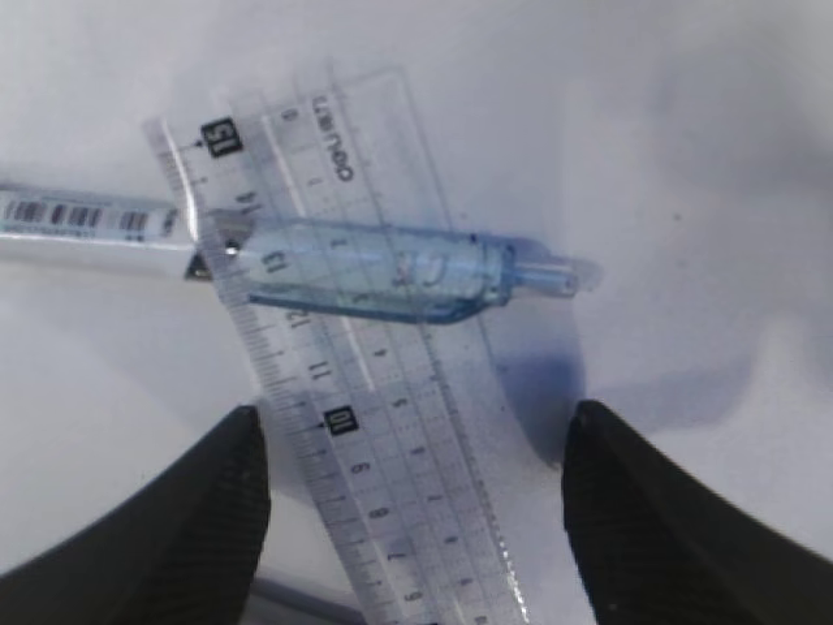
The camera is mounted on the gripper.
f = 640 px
Which way, and how far, should the hand shift sideways to be centered on the pen in millimeters? Just about 4mm left.
In the hand cam, gripper up or down to aim squarely at the pen? Should be up.
How far back from the lens is the pen in millimeters? 103mm, roughly.
